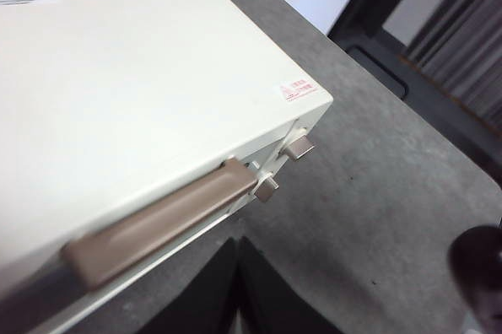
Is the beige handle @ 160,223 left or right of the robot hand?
left
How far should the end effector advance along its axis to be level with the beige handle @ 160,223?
9.0 cm
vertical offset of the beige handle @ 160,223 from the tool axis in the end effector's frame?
down by 4.4 cm
